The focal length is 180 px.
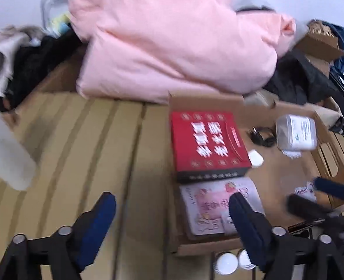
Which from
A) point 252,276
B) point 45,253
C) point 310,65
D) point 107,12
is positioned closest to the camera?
point 45,253

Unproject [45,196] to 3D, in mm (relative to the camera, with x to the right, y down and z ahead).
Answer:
(-189, 82, 209)

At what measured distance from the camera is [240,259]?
17.3 centimetres

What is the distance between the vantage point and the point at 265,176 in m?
0.26

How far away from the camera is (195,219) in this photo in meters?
0.19

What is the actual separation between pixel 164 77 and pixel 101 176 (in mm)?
188

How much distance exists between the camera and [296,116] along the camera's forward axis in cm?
27.3

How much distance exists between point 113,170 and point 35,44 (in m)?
0.46

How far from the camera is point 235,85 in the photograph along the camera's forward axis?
1.010ft

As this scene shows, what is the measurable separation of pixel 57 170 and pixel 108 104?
16.2 cm

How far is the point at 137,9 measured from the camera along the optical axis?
0.22m

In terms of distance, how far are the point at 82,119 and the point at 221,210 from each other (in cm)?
28.4

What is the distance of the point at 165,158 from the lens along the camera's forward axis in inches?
10.65

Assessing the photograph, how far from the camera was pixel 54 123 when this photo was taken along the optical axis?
29.8 cm

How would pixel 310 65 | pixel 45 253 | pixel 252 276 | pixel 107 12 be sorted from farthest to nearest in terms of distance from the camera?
1. pixel 310 65
2. pixel 107 12
3. pixel 252 276
4. pixel 45 253

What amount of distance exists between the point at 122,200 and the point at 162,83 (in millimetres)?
196

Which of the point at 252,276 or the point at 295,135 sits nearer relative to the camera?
the point at 252,276

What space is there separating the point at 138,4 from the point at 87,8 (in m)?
0.22

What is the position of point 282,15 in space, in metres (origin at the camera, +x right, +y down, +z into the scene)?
(0.267, -0.303, 0.293)

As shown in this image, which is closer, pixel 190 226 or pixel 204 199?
pixel 190 226

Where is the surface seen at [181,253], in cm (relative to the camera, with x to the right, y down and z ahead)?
(0.9, 9.8, 13.4)

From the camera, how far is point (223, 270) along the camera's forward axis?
16.3 centimetres
